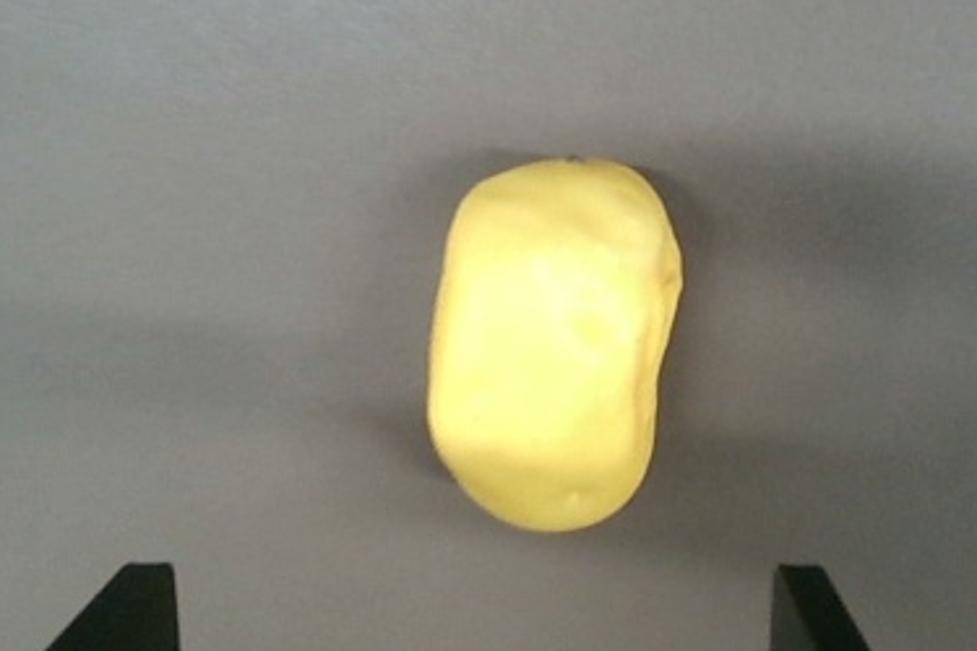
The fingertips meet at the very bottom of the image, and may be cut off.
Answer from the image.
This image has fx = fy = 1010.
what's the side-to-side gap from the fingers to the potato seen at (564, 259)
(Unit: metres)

0.016m right

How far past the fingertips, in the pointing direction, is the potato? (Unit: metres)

Approx. 0.064m

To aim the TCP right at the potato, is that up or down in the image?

Up

